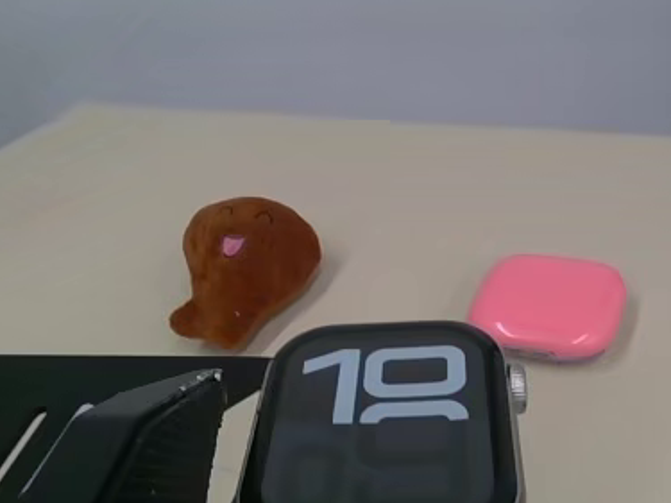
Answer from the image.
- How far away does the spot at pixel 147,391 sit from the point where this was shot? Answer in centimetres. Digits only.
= 8.9
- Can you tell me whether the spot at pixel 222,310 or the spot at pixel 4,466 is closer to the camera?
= spot at pixel 4,466
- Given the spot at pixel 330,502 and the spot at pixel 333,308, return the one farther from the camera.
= spot at pixel 333,308
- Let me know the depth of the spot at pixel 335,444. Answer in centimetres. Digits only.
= 10.1
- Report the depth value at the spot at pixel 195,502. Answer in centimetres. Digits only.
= 9.2
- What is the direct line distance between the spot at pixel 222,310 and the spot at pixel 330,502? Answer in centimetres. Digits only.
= 31.8
